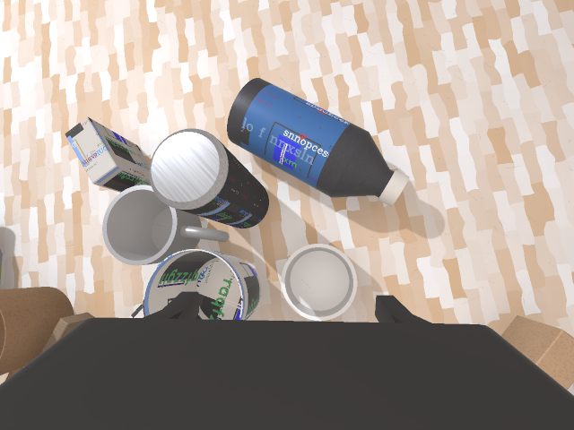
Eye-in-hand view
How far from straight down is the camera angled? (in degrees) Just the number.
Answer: 12
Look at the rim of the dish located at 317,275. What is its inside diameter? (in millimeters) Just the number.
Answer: 63
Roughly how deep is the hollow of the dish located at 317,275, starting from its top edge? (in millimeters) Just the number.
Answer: 15
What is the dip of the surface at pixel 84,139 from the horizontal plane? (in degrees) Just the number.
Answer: 0
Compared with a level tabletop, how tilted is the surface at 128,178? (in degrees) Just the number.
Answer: 90
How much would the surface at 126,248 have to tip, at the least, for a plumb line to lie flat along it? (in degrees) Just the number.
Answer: 3
